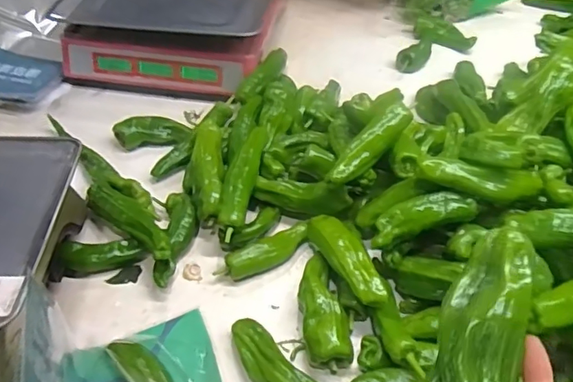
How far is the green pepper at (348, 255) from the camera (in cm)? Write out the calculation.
Edge pixels: (314, 217), (387, 302)
Real size: about 12.0 cm
Size in the image = sqrt((387 - 314)^2 + (302 - 217)^2) = 112 px
Focal length: about 520 px
Depth = focal length * real size / size in the image = 520 * 12.0 / 112 = 55.7 cm
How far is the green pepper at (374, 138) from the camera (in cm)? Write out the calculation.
Edge pixels: (406, 107), (332, 183)
Real size: about 12.3 cm
Size in the image = sqrt((406 - 332)^2 + (183 - 107)^2) = 106 px
Depth = focal length * real size / size in the image = 520 * 12.3 / 106 = 60.3 cm
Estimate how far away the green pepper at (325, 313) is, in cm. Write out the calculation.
Edge pixels: (316, 254), (332, 372)
Real size: about 12.6 cm
Size in the image = sqrt((332 - 316)^2 + (372 - 254)^2) = 119 px
Depth = focal length * real size / size in the image = 520 * 12.6 / 119 = 55.1 cm
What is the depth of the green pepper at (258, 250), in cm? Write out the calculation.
Edge pixels: (216, 273), (306, 236)
Real size: about 11.4 cm
Size in the image = sqrt((306 - 216)^2 + (273 - 236)^2) = 97 px
Depth = focal length * real size / size in the image = 520 * 11.4 / 97 = 61.1 cm
